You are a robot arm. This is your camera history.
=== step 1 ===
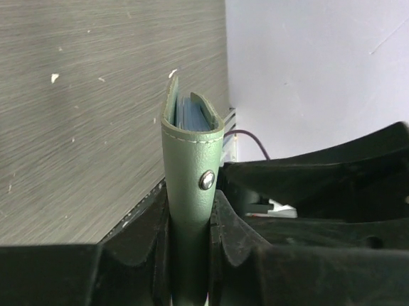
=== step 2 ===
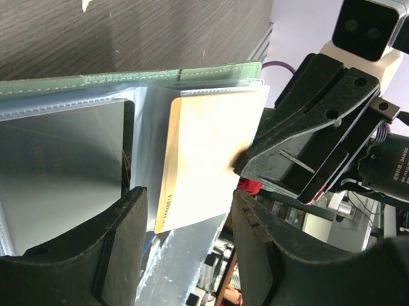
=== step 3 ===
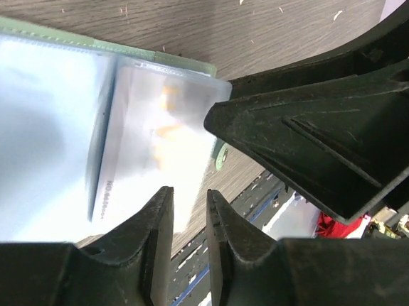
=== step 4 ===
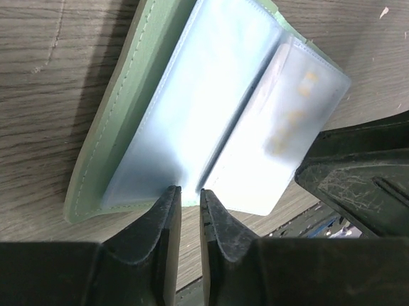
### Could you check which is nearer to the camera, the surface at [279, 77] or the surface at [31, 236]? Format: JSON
{"answer": "surface at [31, 236]"}

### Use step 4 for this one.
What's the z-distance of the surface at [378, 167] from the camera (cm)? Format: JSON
{"answer_cm": 14.3}

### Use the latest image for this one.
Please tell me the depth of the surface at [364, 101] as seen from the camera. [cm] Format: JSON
{"answer_cm": 27.6}

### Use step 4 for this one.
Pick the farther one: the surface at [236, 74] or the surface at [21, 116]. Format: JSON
{"answer": "surface at [236, 74]"}

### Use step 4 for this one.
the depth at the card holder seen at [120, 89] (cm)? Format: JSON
{"answer_cm": 10.1}

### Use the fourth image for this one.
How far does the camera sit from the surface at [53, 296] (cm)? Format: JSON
{"answer_cm": 2.9}

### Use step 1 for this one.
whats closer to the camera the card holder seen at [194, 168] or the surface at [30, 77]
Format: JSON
{"answer": "card holder seen at [194, 168]"}

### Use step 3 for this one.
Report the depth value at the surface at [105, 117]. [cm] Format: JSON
{"answer_cm": 14.9}

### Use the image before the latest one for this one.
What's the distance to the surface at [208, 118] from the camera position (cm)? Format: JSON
{"answer_cm": 14.3}

